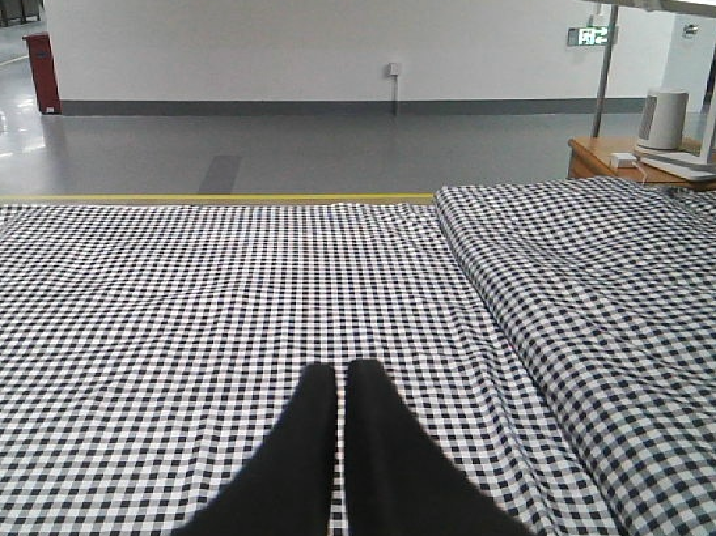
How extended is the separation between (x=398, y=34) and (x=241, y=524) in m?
4.936

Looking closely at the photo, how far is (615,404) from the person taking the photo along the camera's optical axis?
2.459 feet

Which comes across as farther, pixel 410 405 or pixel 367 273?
pixel 367 273

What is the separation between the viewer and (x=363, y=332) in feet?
3.377

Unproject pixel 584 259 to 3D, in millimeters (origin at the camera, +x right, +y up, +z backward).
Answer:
(388, 15, -1130)

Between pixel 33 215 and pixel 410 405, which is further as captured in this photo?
pixel 33 215

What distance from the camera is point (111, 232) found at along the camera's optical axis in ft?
4.604

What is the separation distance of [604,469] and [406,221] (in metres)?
0.822

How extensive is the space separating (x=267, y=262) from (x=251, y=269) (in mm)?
44

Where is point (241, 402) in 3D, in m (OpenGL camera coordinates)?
(-0.154, -0.178, -0.863)

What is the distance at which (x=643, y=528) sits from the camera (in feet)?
2.109

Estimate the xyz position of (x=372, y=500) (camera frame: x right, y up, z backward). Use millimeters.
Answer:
(2, -27, -77)

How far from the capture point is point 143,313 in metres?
1.081

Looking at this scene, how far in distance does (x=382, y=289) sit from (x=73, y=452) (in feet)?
1.879

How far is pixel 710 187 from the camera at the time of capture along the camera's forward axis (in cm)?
177.0

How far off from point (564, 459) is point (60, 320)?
79.1 cm

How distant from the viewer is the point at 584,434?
0.760 m

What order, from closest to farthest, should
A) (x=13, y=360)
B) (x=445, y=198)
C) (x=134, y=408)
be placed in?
(x=134, y=408), (x=13, y=360), (x=445, y=198)

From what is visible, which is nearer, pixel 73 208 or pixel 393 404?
pixel 393 404

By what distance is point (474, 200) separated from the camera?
1.423 metres

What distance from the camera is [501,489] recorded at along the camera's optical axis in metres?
0.728

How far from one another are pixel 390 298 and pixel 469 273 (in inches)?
6.47

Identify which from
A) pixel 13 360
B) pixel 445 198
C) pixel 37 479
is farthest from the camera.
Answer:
pixel 445 198
